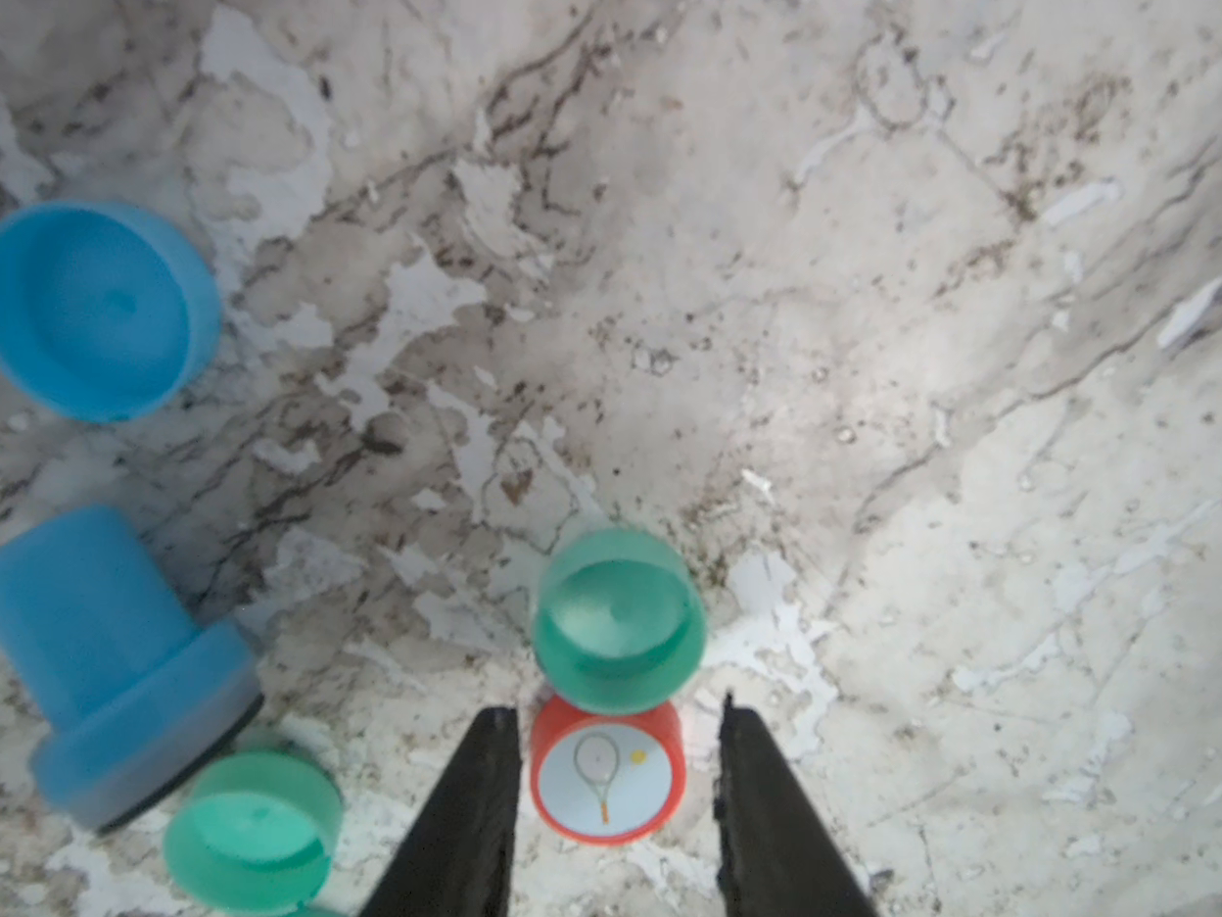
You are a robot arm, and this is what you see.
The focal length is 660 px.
measured depth of the teal cap at (617, 597): 10 centimeters
estimated width of the teal cap at (617, 597): 3 centimeters
depth of the blue cap at (95, 286): 9 centimeters
